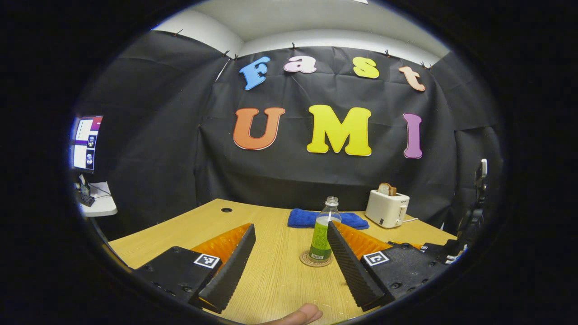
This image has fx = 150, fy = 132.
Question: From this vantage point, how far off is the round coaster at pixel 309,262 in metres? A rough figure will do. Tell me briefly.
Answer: 0.28 m or so.

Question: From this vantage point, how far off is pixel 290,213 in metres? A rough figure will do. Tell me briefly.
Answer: Depth: 0.62 m.

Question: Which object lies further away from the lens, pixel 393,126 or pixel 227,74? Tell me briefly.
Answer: Pixel 227,74, by depth.

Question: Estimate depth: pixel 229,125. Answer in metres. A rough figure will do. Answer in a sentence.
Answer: It's 0.76 m away.

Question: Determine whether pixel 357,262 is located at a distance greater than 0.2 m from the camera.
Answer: No.

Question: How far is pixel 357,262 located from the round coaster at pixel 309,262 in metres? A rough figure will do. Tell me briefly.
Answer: Best guess: 0.30 m.

